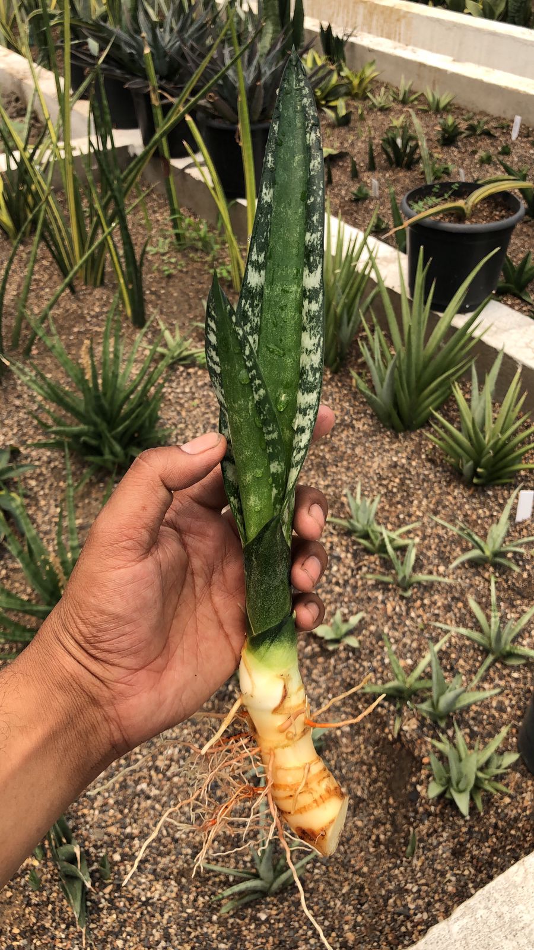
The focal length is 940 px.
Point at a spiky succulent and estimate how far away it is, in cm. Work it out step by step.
Location: (415, 354)
Edges: (391, 427), (428, 265)
Apparent span = sqrt((428 - 391)**2 + (427 - 265)**2) = 166 px
Physical span ~ 25.6 cm
Distance from the camera = focal length * physical span / apparent span = 940 * 25.6 / 166 = 145.0 cm
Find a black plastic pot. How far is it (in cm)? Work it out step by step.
Location: (458, 246)
Edges: (454, 181), (463, 313)
Apparent span = sqrt((463 - 454)**2 + (313 - 181)**2) = 132 px
Physical span ~ 22.5 cm
Distance from the camera = focal length * physical span / apparent span = 940 * 22.5 / 132 = 160.2 cm
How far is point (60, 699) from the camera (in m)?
0.864
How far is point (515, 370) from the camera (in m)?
1.530
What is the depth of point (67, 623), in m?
0.878
